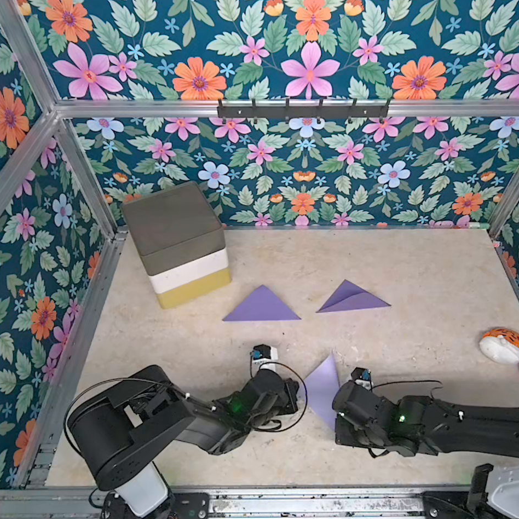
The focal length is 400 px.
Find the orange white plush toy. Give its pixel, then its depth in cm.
(501, 345), 90.8 cm
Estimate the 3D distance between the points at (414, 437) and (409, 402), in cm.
6.3
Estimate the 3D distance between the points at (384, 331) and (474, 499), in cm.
42.6
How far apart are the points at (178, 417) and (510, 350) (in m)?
0.77
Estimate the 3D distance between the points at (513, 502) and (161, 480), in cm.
54.6
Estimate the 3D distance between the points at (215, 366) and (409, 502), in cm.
48.8
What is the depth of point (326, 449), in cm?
83.1
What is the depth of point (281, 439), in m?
0.84
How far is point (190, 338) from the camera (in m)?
1.00
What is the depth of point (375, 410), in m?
0.66
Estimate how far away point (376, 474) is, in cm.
80.2
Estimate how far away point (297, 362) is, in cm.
95.5
